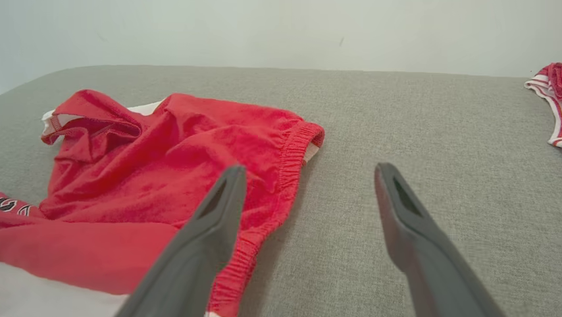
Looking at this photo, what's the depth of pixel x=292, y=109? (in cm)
Somewhere near 35.8 centimeters.
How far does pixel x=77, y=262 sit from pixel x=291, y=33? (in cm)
Somewhere around 54.0 centimeters.
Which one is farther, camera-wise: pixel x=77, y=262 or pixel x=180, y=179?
Farther: pixel x=180, y=179
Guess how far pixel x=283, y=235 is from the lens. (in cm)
The camera is 23.1 centimeters from pixel x=283, y=235.
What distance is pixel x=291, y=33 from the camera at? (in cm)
Approximately 62.7 centimeters.
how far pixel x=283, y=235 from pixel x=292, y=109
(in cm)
Best guess: 16.7 centimeters.
